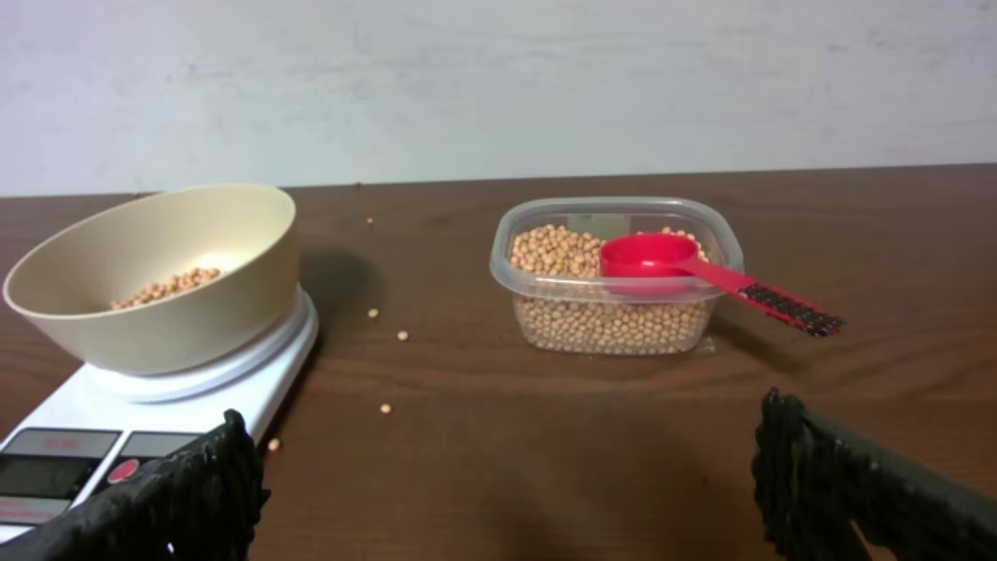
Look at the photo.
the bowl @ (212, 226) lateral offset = left 22.4cm
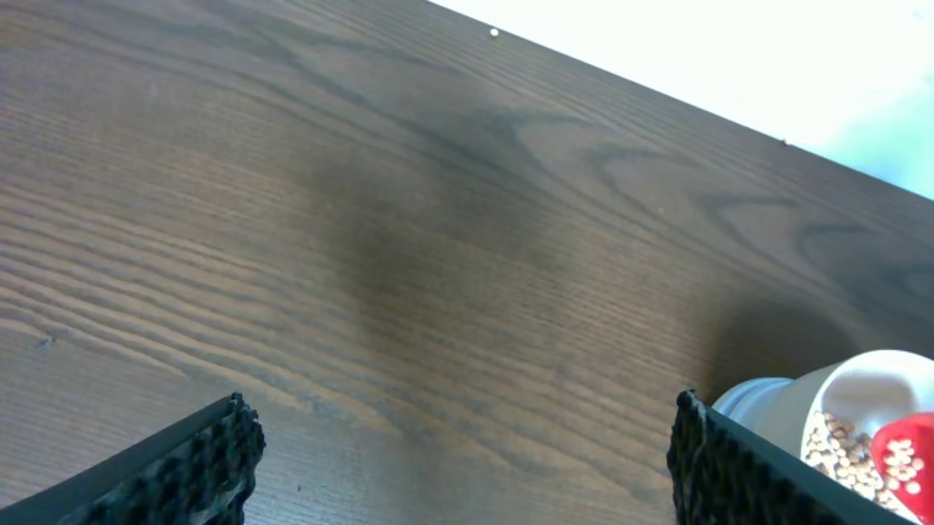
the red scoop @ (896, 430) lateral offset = right 23.4cm
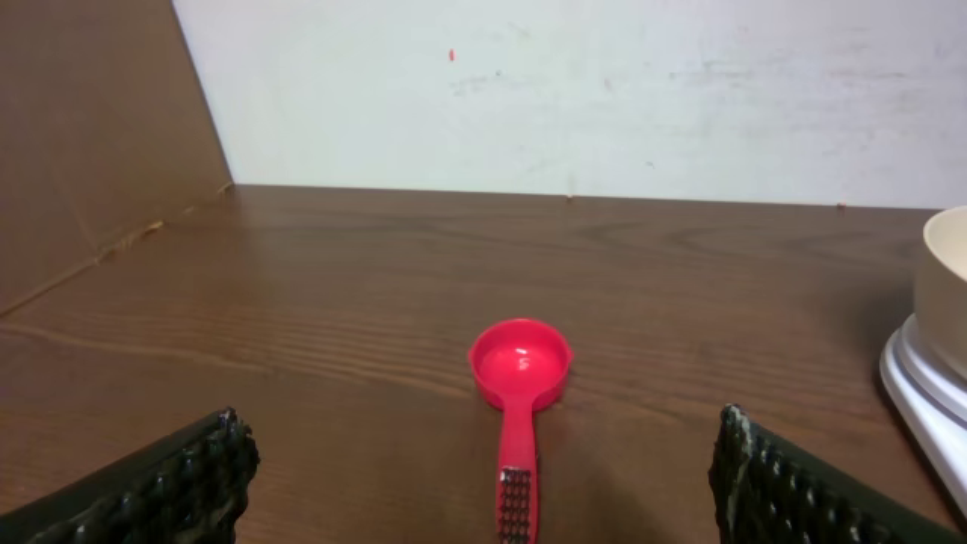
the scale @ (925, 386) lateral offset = right 24.2cm
